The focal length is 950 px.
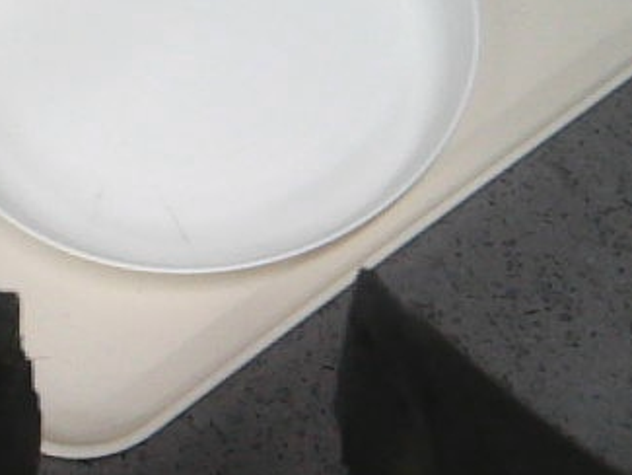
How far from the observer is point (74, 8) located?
0.327 m

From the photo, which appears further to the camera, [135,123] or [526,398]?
[135,123]

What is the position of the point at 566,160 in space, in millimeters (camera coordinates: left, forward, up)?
(-78, 310, 25)

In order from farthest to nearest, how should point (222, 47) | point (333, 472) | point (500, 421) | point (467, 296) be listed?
point (222, 47), point (467, 296), point (333, 472), point (500, 421)

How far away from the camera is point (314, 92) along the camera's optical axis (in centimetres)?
31.6

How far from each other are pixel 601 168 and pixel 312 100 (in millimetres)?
92

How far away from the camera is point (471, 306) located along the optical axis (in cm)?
29.0

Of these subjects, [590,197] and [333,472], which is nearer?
[333,472]

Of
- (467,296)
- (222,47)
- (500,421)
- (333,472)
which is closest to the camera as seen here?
(500,421)

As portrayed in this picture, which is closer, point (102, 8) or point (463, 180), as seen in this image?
point (463, 180)

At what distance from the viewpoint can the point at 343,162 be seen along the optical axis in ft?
1.002

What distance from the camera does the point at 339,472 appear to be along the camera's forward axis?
26.7cm

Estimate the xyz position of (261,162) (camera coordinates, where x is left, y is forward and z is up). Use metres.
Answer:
(0.017, 0.305, 0.024)

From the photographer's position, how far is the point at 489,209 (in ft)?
0.992

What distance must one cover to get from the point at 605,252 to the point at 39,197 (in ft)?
0.567

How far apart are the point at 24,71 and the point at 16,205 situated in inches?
2.13

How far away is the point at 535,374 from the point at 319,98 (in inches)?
4.22

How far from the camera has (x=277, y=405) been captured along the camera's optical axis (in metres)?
0.275

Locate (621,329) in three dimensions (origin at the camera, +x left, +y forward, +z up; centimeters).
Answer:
(-8.5, 28.9, -2.5)

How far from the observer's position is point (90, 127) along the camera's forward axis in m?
0.308

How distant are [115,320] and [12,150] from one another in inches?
2.71

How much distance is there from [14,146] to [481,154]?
0.494 feet

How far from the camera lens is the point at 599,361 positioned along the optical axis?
28.5 cm
